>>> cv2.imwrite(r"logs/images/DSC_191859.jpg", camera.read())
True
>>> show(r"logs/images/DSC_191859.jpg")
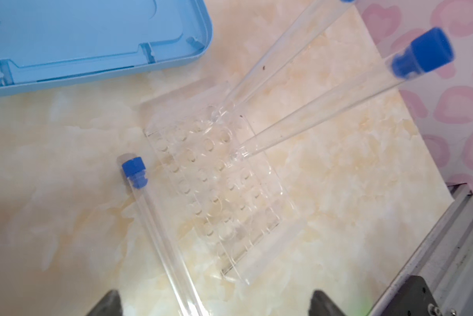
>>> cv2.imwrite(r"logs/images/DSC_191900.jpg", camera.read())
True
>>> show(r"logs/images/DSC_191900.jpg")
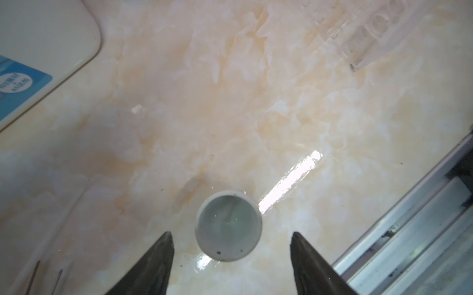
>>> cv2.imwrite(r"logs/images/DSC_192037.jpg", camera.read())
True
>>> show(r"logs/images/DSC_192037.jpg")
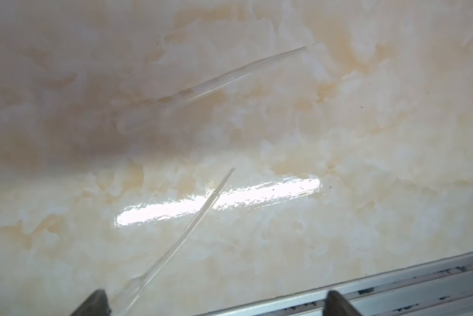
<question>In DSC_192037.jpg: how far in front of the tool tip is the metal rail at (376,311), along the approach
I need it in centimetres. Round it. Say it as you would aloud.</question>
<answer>ten centimetres</answer>
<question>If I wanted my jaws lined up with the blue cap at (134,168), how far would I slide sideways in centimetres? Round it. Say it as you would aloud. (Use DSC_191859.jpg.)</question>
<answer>six centimetres to the left</answer>
